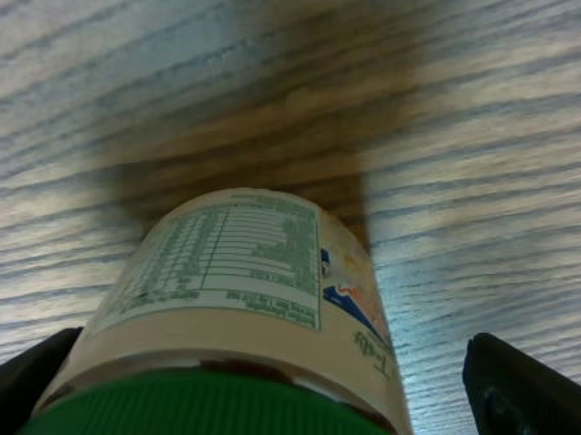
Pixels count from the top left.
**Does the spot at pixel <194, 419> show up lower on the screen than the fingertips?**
yes

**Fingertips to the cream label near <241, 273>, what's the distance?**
approx. 29mm

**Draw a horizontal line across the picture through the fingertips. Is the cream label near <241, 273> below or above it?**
above

